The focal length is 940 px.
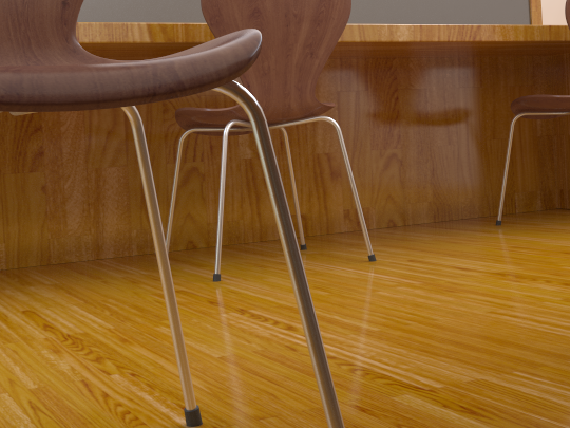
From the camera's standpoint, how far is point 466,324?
1.47 metres

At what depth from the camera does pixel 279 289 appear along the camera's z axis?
1942 mm

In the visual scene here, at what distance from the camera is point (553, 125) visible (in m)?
3.38

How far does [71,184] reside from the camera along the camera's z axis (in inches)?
103

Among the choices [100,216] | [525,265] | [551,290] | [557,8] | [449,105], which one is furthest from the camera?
[557,8]

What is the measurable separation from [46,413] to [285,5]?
128 cm

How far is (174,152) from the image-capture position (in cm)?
275

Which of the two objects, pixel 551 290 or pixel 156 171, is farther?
pixel 156 171

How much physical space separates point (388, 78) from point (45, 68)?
8.24ft

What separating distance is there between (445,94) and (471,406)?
224cm

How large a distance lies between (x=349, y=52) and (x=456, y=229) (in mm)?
639

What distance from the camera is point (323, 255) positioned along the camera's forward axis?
246 centimetres

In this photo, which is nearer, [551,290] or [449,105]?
[551,290]

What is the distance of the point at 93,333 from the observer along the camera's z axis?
159cm

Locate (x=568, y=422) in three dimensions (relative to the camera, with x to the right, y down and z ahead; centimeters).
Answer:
(29, 21, 97)

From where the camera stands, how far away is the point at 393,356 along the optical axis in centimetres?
129

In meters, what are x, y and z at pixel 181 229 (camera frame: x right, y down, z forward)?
(-0.31, 0.05, 2.77)

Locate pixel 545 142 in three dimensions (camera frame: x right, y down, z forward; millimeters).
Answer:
(943, -260, 3375)

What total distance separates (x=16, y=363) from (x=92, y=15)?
1.50 metres

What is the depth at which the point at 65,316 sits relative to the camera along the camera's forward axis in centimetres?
177

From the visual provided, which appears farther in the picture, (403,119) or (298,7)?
(403,119)

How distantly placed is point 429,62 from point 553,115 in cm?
45

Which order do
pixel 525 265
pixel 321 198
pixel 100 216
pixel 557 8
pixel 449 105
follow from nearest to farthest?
pixel 525 265 → pixel 100 216 → pixel 321 198 → pixel 449 105 → pixel 557 8
